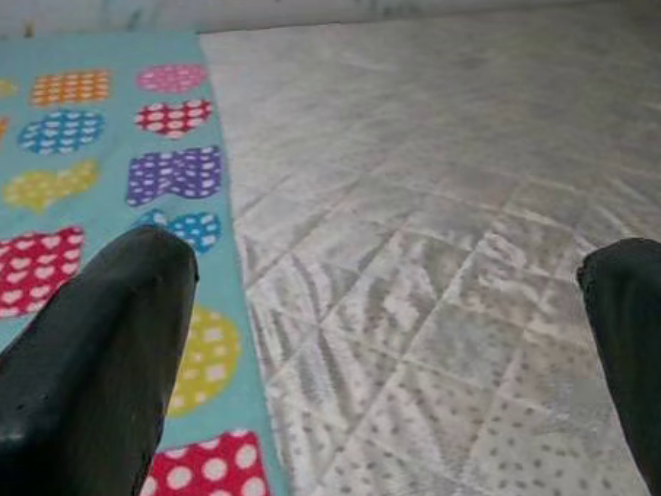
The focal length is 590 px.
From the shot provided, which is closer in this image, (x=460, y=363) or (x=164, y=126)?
(x=460, y=363)

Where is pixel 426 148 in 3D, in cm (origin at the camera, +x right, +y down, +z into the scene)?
(15.2, -15.7, 91.2)

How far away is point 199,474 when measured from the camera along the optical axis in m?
0.489

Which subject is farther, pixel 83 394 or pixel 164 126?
pixel 164 126

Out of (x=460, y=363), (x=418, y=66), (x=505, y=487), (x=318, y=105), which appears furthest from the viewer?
(x=418, y=66)

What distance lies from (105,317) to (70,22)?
137.2cm

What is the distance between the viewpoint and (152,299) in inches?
3.20

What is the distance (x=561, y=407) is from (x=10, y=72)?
1.079m

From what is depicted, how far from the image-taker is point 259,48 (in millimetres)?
1229

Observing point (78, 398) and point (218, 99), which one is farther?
point (218, 99)

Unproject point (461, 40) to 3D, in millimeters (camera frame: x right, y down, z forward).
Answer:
(294, -464, 1285)

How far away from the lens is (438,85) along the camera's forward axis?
109.7 centimetres

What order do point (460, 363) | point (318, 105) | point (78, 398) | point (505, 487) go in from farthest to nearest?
point (318, 105), point (460, 363), point (505, 487), point (78, 398)

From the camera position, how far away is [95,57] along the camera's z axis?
1148 millimetres

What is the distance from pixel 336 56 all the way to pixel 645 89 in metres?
0.610

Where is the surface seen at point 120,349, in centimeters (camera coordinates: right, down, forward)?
(-2.5, 1.2, 7.1)

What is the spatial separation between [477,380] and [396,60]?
80.5 centimetres

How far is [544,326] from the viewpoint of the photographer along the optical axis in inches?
24.55

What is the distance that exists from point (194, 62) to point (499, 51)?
63.8cm

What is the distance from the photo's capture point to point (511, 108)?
102.4cm

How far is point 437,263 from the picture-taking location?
0.702 m

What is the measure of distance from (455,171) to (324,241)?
253mm

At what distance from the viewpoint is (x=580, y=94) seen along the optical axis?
1080mm
